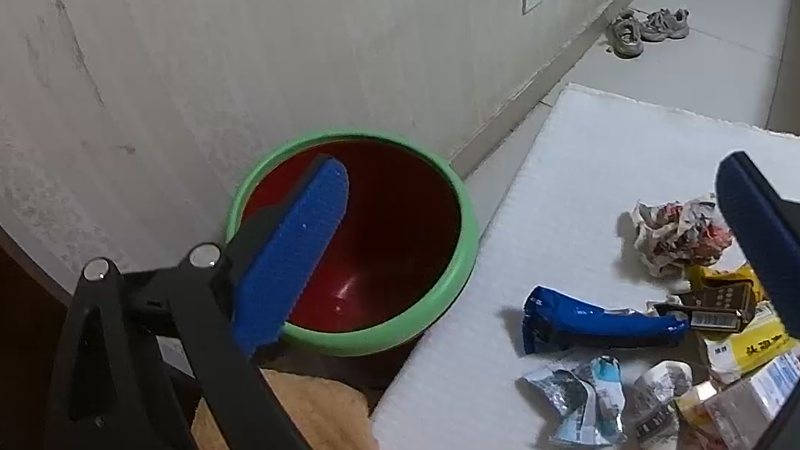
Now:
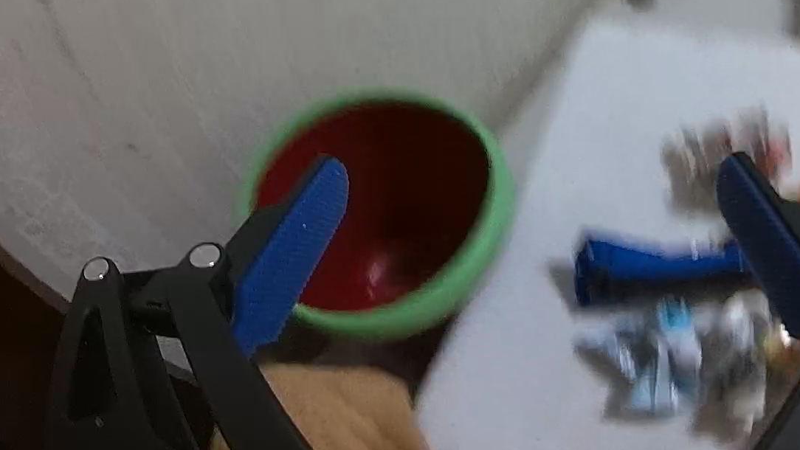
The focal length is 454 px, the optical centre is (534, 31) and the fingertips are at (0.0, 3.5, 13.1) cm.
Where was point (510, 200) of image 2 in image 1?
[474, 248]
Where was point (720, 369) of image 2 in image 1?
[641, 418]
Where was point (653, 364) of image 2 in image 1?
[581, 408]
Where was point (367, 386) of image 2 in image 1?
[332, 395]
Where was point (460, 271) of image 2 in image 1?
[425, 304]
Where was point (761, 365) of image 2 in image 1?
[676, 419]
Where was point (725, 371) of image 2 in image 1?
[645, 420]
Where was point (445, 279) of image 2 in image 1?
[412, 311]
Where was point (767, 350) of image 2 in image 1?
[683, 407]
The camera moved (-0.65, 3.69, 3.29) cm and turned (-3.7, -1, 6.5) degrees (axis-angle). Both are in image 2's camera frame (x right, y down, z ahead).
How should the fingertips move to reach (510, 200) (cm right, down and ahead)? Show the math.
Same point in image 1: (474, 248)
Lens distortion: too large to triangulate
Estimated depth ≈ 32.8 cm
Right of the camera ≈ -1.8 cm
Down from the camera ≈ 12.9 cm
Offset = (right, down, depth) − fingertips = (-1.8, 12.9, 32.8) − (0.0, 3.5, 13.1) = (-1.8, 9.4, 19.7) cm
Between the fingers? no
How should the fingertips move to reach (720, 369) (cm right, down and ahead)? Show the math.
Same point in image 1: (641, 418)
Lens distortion: too large to triangulate
Estimated depth ≈ 20.5 cm
Right of the camera ≈ 11.6 cm
Down from the camera ≈ 21.1 cm
Offset = (right, down, depth) − fingertips = (11.6, 21.1, 20.5) − (0.0, 3.5, 13.1) = (11.6, 17.6, 7.4) cm
Between the fingers? no
